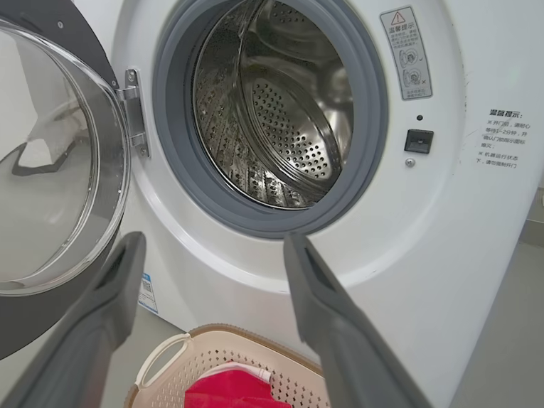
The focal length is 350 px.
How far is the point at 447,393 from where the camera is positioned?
0.442 metres

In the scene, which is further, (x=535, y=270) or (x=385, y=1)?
(x=535, y=270)

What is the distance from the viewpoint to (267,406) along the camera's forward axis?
48.6 centimetres

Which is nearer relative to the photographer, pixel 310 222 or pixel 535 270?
pixel 310 222

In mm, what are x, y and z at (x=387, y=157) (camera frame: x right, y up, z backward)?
(115, 48, -383)

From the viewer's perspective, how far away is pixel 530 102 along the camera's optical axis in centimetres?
29.7

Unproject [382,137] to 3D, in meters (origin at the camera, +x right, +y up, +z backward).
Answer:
(0.110, 0.068, -0.379)

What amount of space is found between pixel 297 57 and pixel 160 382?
0.598 meters

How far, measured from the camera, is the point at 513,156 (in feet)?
1.040

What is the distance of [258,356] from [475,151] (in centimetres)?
39.9

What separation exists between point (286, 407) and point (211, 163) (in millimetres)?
381

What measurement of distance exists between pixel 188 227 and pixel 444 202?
0.371 metres

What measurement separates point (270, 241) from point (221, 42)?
1.158ft

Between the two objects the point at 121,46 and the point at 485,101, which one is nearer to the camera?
the point at 485,101

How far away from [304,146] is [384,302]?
0.414 metres

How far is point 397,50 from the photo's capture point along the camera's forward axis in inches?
13.21

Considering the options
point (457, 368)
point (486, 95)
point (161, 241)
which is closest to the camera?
point (486, 95)

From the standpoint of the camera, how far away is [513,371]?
69.3 cm

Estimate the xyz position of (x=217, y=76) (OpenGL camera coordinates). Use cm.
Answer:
(-10.2, 24.1, -63.8)

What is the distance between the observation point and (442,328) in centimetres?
41.2

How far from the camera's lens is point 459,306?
0.391m

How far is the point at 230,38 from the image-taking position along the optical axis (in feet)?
2.046

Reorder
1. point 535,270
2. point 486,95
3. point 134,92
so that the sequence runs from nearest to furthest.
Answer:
point 486,95, point 134,92, point 535,270
